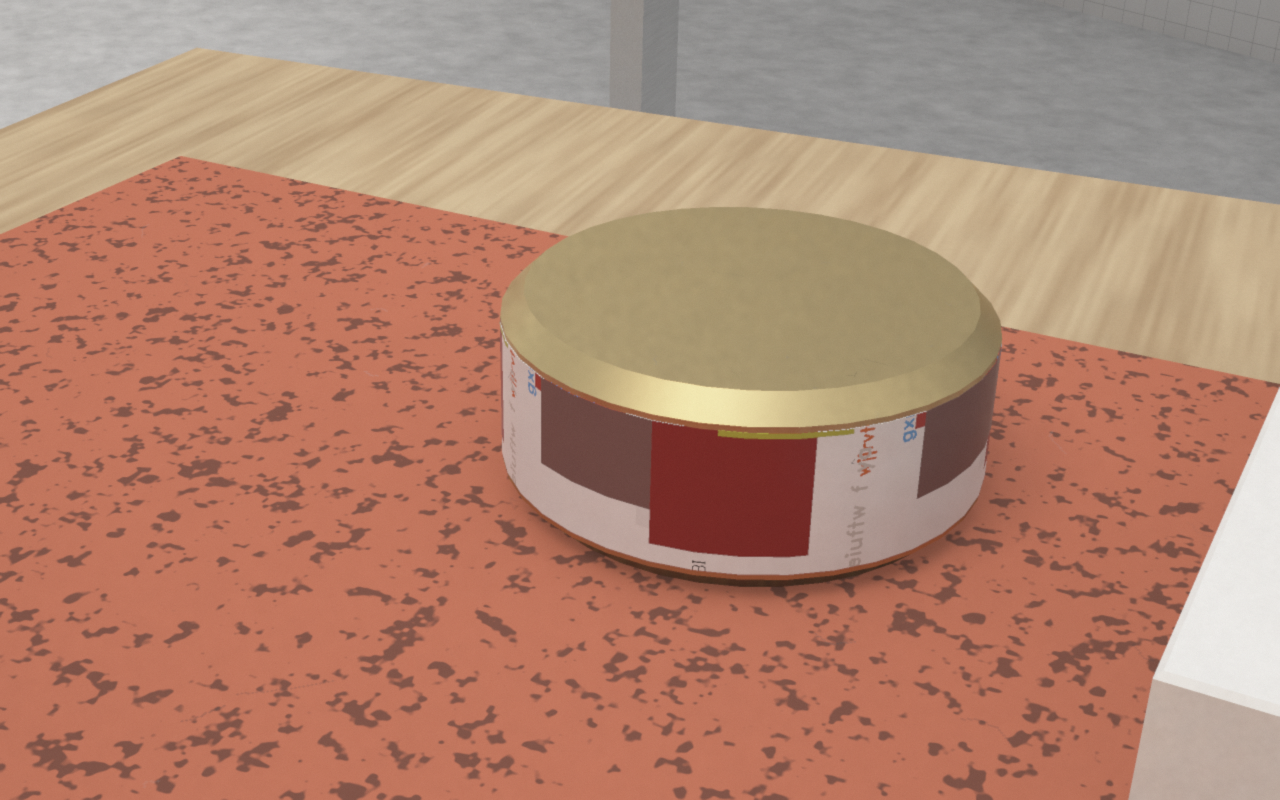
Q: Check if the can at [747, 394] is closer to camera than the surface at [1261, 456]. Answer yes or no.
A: no
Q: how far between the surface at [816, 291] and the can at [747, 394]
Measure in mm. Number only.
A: 40
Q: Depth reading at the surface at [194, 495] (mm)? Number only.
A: 288
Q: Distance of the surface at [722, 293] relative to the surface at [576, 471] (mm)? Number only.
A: 42
